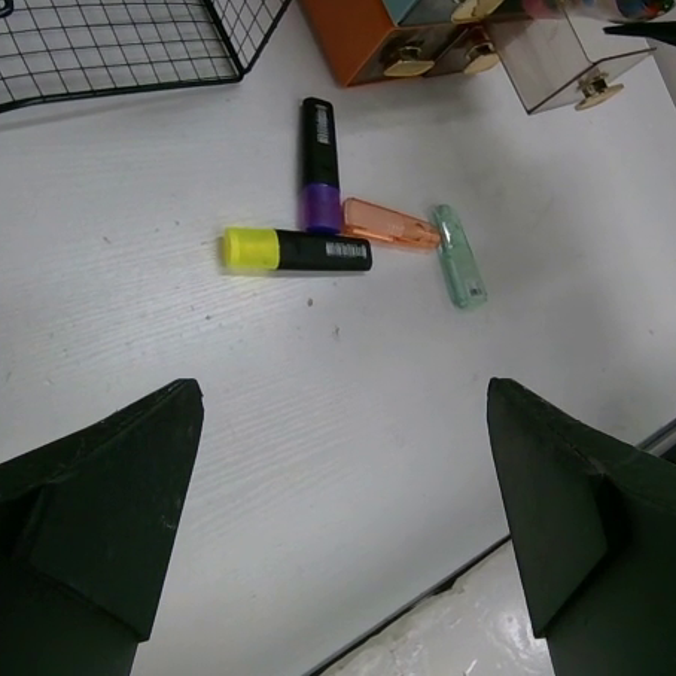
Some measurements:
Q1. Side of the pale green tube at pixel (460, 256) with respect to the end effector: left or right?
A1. I'd say right.

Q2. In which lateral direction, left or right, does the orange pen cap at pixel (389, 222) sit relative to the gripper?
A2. Hmm, right.

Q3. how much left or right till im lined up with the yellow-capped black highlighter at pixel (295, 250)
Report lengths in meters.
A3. 0.037 m to the left or so.

